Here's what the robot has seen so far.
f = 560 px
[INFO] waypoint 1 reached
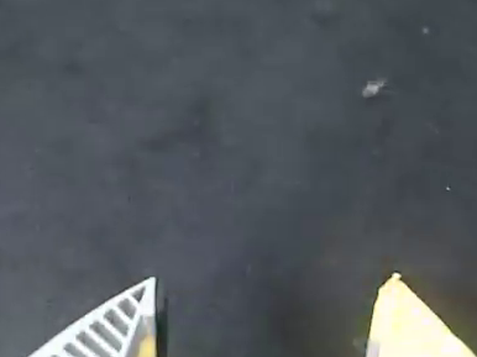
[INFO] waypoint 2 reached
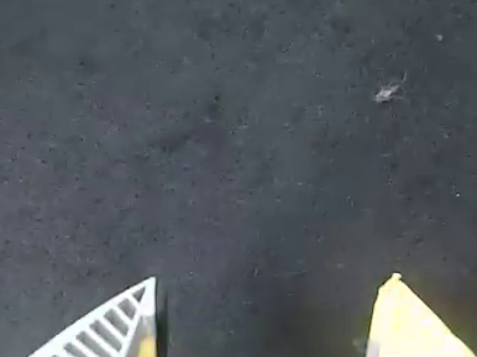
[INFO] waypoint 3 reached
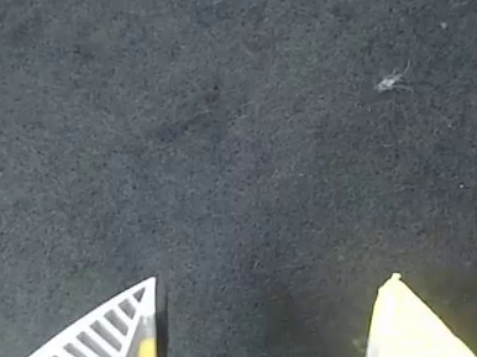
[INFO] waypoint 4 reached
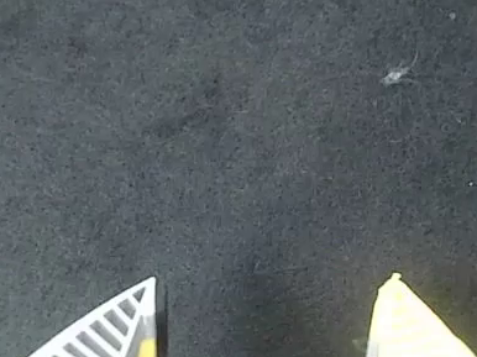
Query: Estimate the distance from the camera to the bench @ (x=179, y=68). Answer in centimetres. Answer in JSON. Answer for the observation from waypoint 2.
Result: {"value_cm": 18.2}
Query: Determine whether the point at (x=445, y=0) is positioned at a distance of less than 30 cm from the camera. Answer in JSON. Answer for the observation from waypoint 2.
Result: {"value": true}
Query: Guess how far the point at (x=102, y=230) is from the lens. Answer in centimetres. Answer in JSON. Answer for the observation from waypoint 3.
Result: {"value_cm": 17.0}
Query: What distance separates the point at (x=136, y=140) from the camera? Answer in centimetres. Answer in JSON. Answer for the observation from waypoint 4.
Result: {"value_cm": 16.8}
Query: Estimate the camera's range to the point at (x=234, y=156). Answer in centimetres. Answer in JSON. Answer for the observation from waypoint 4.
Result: {"value_cm": 16.8}
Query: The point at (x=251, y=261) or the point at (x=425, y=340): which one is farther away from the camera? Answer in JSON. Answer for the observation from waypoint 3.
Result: {"value": "point at (x=251, y=261)"}
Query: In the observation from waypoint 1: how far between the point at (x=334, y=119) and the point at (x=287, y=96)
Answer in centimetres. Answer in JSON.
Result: {"value_cm": 1.6}
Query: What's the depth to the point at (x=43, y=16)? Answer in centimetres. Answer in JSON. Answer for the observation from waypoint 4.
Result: {"value_cm": 17.3}
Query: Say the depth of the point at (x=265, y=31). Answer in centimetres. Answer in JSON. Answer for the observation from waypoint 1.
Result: {"value_cm": 18.4}
